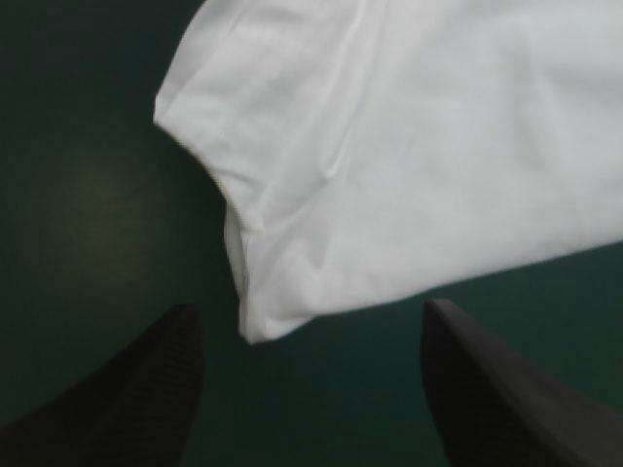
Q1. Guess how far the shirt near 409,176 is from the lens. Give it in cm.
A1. 22 centimetres

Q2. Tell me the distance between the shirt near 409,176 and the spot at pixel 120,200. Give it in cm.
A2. 13 centimetres

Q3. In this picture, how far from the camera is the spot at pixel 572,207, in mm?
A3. 221 millimetres

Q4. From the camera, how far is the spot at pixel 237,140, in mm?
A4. 216 millimetres

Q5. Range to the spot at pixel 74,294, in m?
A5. 0.23 metres

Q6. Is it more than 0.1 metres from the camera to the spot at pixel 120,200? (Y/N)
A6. Y

